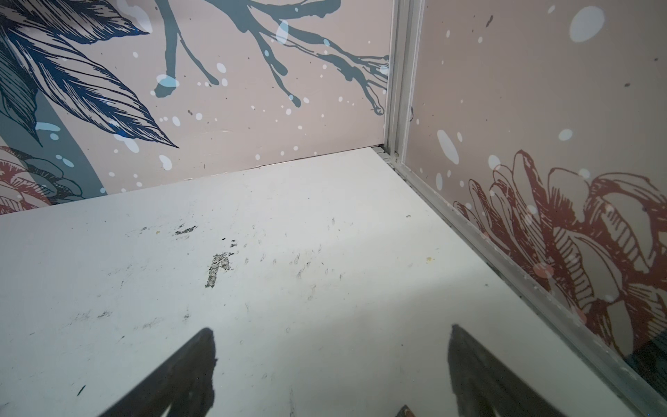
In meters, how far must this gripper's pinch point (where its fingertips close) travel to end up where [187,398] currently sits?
0.051

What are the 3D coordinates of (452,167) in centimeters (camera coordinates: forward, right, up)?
(38.0, 19.5, 5.6)

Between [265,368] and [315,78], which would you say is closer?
[265,368]

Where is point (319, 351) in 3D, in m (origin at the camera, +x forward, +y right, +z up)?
(0.194, -0.011, -0.113)

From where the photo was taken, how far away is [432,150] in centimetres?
42.0

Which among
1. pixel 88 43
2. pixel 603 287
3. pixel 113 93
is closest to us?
pixel 603 287

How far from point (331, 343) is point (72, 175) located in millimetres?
521

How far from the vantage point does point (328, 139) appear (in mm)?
498

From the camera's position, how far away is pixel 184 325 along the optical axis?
0.709ft

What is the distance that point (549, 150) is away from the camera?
238mm

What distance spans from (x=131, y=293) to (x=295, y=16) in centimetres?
42.3

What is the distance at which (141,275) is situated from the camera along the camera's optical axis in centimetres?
26.3

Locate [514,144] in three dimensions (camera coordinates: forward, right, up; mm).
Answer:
(273, 213, 66)

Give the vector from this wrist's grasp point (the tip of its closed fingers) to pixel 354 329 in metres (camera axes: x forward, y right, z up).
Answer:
(0.111, 0.021, -0.052)

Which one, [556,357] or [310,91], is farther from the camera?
[310,91]

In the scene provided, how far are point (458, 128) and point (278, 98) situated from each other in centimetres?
31.0

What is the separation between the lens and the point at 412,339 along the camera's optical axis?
197 millimetres

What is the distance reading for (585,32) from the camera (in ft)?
0.635

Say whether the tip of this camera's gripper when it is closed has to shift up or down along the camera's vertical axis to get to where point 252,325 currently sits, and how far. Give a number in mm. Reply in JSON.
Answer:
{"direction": "down", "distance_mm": 52}

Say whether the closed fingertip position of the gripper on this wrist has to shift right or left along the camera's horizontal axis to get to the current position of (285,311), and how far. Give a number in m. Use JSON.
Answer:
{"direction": "left", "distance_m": 0.044}

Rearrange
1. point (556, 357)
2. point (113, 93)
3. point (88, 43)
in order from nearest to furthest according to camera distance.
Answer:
1. point (556, 357)
2. point (88, 43)
3. point (113, 93)

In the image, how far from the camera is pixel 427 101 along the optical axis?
0.411 meters

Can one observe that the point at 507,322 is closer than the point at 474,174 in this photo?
Yes

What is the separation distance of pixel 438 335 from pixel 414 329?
0.020 metres

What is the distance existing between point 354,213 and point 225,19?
342 millimetres

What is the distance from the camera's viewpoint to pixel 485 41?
0.922 feet

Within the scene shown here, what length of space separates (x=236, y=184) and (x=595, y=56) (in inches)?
17.40
